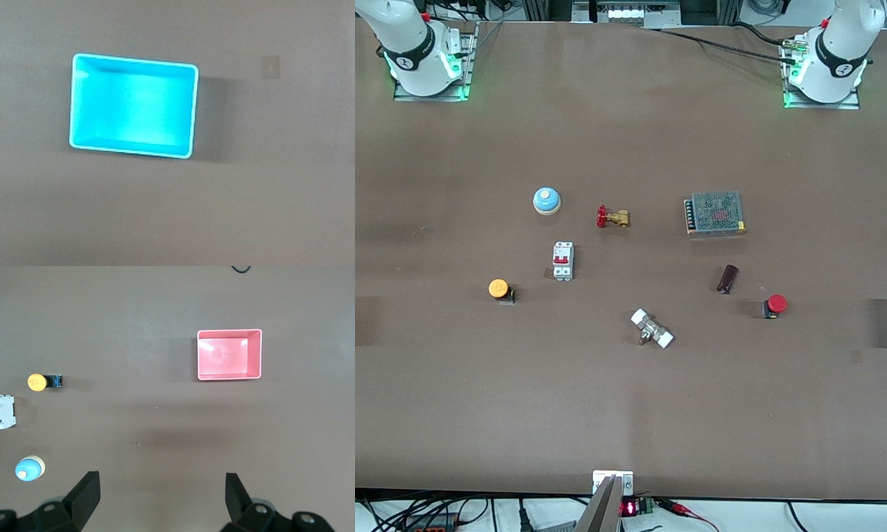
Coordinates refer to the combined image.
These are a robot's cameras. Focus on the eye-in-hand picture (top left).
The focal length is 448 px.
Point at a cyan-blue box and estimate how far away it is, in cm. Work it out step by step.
Pixel: (134, 105)
Edge pixels: (71, 100), (195, 112)
Apparent span = √((195 − 71)² + (112 − 100)²) = 125 px
Physical span ≈ 15.2 cm
Depth = focal length × physical span ÷ apparent span = 448 × 15.2 ÷ 125 = 54.5 cm
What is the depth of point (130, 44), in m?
0.574
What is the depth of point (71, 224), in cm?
60.6
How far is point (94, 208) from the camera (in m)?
0.604
